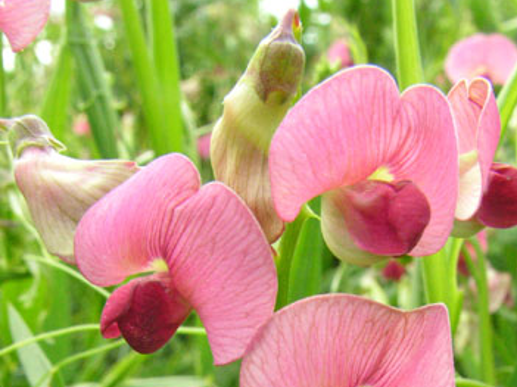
Operator: how long is the flower bud at (258, 119) actually, not in the image
Robot: Estimated 2 cm.
Operator: what depth is the flower bud at (258, 119) at
Robot: It's about 12 cm away.
